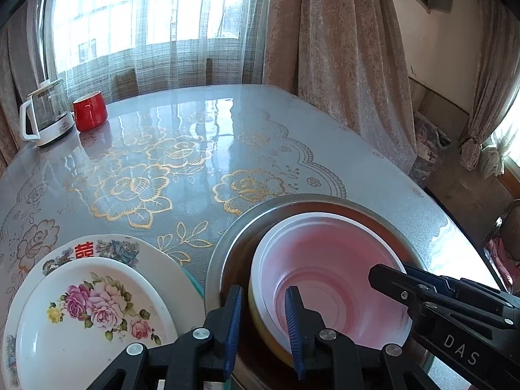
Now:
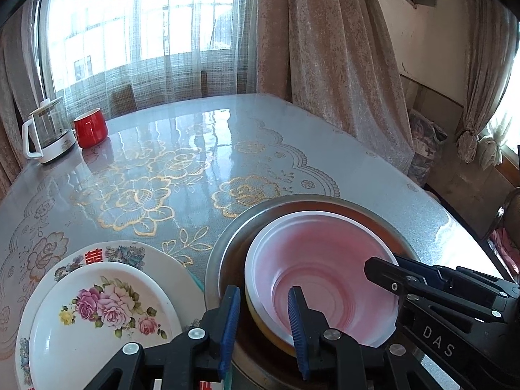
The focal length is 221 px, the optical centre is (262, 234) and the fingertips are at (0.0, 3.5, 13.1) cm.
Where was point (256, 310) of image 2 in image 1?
[260, 314]
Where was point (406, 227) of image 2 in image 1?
[412, 233]
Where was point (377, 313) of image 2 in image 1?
[383, 322]
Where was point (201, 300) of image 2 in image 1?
[200, 305]
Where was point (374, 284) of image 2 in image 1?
[378, 292]
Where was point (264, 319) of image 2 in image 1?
[267, 324]
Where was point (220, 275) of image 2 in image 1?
[223, 275]
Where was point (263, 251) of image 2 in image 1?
[270, 253]
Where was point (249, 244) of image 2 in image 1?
[256, 244]
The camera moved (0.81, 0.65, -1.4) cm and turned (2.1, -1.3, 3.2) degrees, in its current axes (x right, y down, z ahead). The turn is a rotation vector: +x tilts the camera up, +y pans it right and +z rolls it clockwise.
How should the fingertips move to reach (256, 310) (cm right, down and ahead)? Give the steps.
Match in image 1: (260, 314)
Lens distortion: too large to triangulate
Depth: about 11.6 cm
Right of the camera: about -0.3 cm
Down from the camera: about 4.2 cm
Offset = (right, down, depth) - fingertips = (-0.3, 4.2, 11.6) - (0.0, 3.5, 13.1) = (-0.3, 0.7, -1.5) cm
Between the fingers? yes
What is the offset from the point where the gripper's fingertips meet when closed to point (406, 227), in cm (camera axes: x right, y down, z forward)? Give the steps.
Match in image 1: (412, 233)
Lens distortion: too large to triangulate
Depth: about 26.3 cm
Right of the camera: about 20.5 cm
Down from the camera: about -0.9 cm
Offset = (right, down, depth) - fingertips = (20.5, -0.9, 26.3) - (0.0, 3.5, 13.1) = (20.5, -4.4, 13.2) cm
Between the fingers? no
